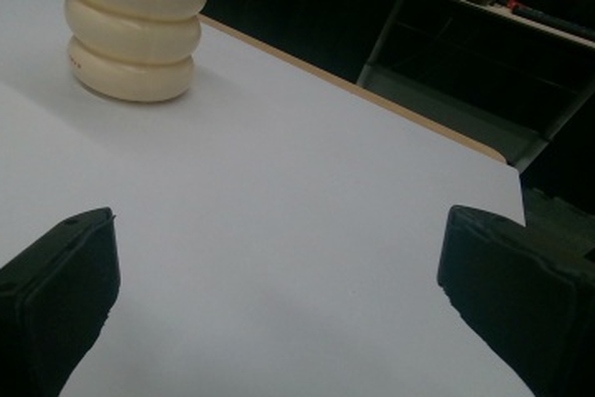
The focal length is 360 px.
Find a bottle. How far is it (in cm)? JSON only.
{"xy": [134, 40], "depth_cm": 25.4}
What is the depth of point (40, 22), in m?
0.364
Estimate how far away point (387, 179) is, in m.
0.310
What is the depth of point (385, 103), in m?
0.506
